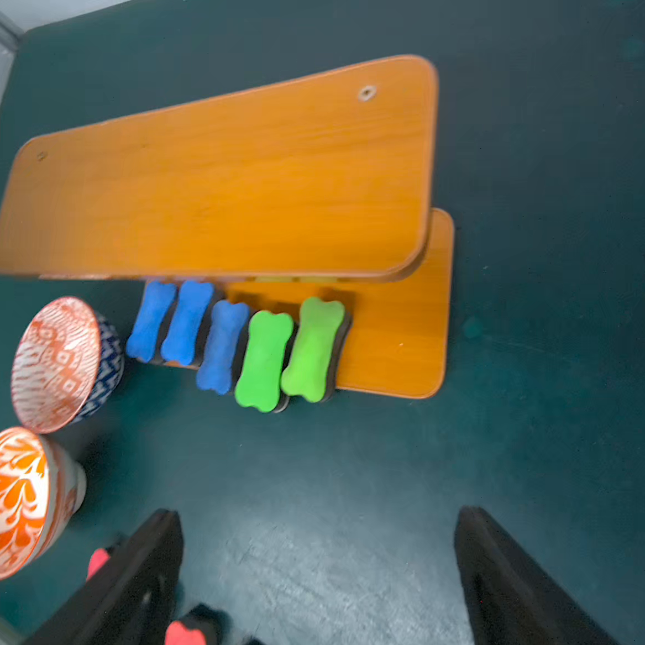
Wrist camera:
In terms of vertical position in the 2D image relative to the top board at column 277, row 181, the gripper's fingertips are further down.
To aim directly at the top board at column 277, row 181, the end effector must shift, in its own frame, up.
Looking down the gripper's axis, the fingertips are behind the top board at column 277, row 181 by 5.0 in.
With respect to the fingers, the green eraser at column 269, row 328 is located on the left.
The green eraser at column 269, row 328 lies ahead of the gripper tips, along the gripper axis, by 8.0 in.
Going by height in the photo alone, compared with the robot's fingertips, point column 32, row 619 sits lower.
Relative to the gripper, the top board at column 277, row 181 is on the left.
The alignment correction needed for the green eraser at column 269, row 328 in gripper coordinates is 1.3 in to the left and 1.8 in down.
